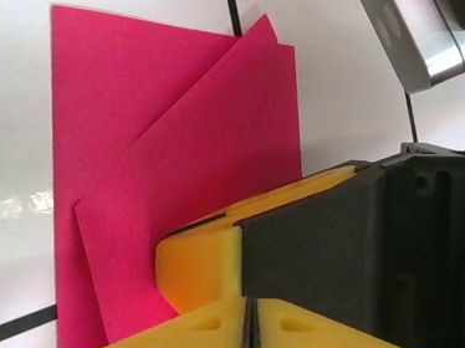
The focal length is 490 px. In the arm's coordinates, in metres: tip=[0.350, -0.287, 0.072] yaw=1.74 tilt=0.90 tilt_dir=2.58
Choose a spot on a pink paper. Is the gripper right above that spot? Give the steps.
Pink paper: at (224, 146)
Spot straight below the gripper: (113, 287)
Offset right in the picture ≈ 0.038 m
Offset up in the picture ≈ 0.044 m
Picture right, in the arm's axes = (cos(yaw), sin(yaw)) = (cos(1.74), sin(1.74)) = (-0.168, 0.986)
Picture up, in the arm's axes = (-sin(yaw), cos(yaw)) = (-0.986, -0.168)
Move = offset right · picture right + offset up · picture up = 0.038 · (-0.168, 0.986) + 0.044 · (-0.986, -0.168) = (-0.050, 0.030) m
New position = tip + move = (0.350, -0.287) + (-0.050, 0.030) = (0.300, -0.257) m
Length of the move = √((-0.050)² + 0.030²) = 0.058 m
Lined up (within 0.02 m)? 0.058 ≥ 0.02, so no
